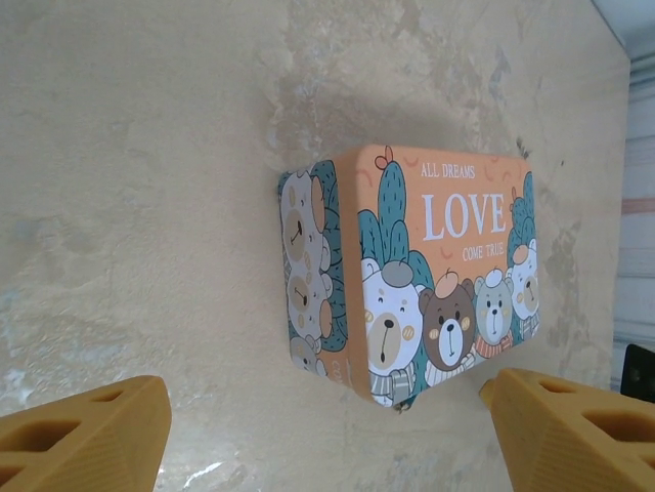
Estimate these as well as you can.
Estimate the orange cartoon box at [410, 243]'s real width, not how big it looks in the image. Approx. 0.127 meters
